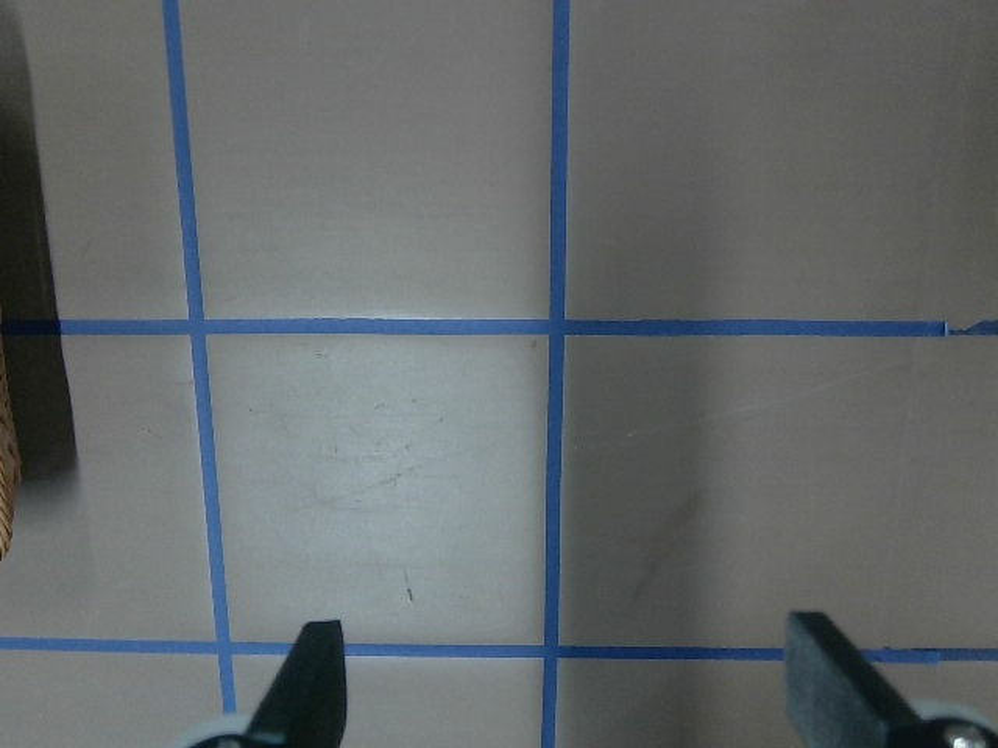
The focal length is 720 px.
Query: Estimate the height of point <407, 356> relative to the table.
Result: Its height is 0.000 m.
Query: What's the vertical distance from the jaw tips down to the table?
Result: I'd estimate 0.327 m.
